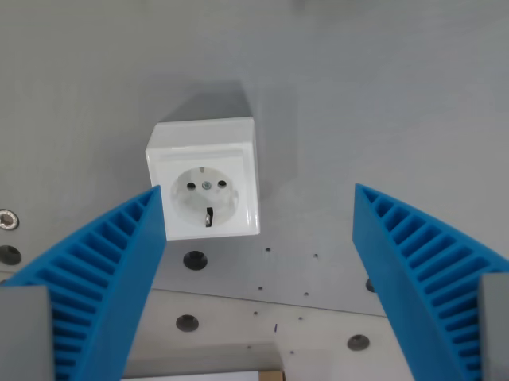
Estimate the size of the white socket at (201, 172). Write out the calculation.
Physical size ~ 7.3 cm
Edge pixels: (198, 121), (206, 236)
Size in the image = sqrt((206 - 198)**2 + (236 - 121)**2) = 115 px
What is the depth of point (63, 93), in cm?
30.1
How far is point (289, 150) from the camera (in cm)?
32.0
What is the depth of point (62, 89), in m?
0.299
